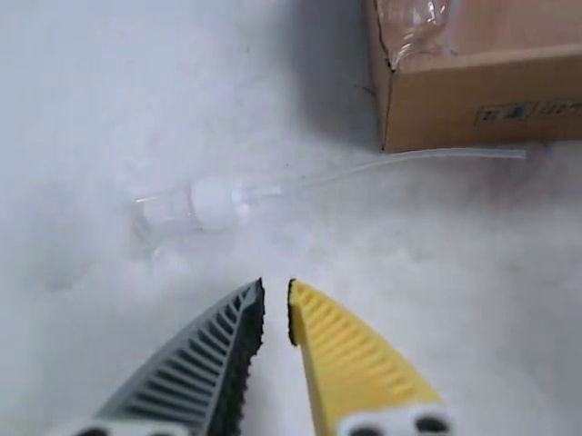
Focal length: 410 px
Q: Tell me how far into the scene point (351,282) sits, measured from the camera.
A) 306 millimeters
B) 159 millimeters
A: B
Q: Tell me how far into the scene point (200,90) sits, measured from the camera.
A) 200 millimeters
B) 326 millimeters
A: A
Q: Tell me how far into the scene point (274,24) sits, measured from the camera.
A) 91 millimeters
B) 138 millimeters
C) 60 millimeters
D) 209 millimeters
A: D
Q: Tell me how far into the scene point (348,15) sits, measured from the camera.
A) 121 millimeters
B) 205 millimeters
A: B
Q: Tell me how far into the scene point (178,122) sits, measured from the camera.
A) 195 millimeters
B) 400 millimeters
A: A
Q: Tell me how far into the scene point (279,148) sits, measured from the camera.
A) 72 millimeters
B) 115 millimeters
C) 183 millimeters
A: C
